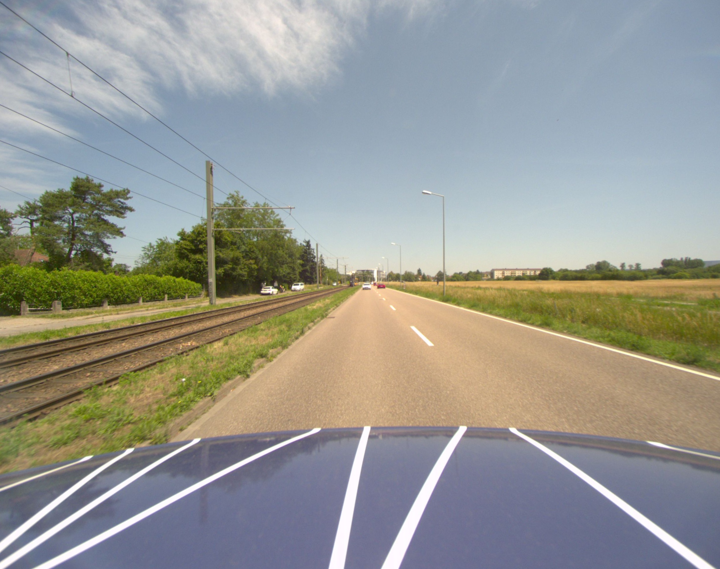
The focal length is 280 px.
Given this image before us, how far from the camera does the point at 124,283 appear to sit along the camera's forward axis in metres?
23.1

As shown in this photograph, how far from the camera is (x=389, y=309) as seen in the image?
664 inches

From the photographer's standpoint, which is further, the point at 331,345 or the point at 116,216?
the point at 116,216

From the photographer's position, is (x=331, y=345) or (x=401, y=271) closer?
(x=331, y=345)

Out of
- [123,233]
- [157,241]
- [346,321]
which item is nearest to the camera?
[346,321]

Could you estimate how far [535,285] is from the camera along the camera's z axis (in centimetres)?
3603

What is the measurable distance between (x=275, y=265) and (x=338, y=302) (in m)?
30.2

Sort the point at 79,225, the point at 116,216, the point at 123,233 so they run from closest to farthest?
the point at 79,225
the point at 116,216
the point at 123,233

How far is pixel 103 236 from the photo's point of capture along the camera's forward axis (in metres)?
38.1

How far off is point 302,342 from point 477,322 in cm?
661

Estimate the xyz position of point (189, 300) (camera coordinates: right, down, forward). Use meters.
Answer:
(-18.37, 1.71, 31.34)

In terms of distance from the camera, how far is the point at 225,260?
35.6m

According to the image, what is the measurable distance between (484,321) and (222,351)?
923cm

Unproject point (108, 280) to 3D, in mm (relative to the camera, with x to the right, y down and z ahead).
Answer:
(-18696, -303, 21748)

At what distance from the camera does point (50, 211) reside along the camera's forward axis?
36.2 meters

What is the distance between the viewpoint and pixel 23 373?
6.86 metres

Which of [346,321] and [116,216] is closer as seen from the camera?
[346,321]

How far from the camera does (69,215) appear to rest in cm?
4116

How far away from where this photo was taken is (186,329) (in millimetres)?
12741

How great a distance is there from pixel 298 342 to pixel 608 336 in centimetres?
871

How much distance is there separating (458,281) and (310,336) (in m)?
61.8

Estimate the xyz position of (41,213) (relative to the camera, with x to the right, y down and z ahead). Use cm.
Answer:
(-3885, -867, 3594)

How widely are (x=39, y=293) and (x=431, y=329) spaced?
23615 mm
